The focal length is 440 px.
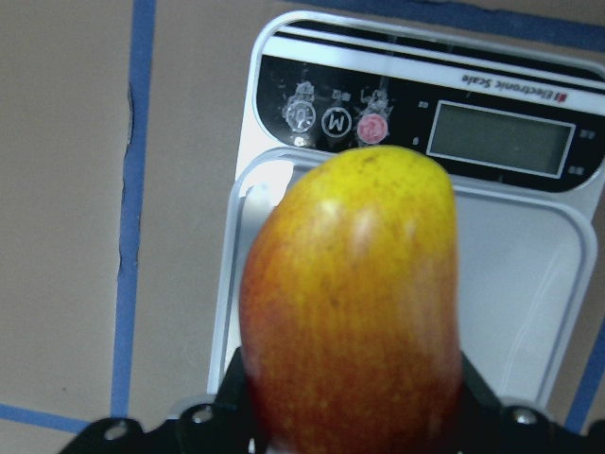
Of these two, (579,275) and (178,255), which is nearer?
(579,275)

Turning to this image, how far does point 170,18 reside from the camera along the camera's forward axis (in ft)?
0.627

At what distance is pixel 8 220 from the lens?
0.724ft

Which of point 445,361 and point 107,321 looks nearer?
point 445,361

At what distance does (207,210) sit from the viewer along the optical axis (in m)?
0.215

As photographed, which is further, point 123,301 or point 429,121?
point 123,301

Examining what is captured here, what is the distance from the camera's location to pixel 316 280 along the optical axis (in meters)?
0.109

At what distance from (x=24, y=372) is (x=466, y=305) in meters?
0.239

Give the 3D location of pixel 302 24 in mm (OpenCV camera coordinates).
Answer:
(-3, -80, 176)

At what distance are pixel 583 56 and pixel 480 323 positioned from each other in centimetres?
12.4

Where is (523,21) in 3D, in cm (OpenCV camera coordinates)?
(9.0, -8.7, 18.7)

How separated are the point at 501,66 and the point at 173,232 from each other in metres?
0.164

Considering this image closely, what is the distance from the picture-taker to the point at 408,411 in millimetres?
114

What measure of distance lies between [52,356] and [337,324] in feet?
0.676

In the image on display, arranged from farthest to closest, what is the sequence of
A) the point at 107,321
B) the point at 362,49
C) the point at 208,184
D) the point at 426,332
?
the point at 107,321 > the point at 208,184 > the point at 362,49 > the point at 426,332

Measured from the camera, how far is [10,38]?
19.5 centimetres

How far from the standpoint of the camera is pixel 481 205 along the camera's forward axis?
0.177 metres

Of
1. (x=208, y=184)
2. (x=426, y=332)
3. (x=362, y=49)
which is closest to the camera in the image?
(x=426, y=332)

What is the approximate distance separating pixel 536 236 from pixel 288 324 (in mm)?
119

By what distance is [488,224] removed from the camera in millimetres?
179

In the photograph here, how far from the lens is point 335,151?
0.189 meters

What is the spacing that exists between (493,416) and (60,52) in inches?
8.58

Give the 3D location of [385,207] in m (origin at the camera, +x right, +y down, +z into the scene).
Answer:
(0.019, -0.004, 0.110)
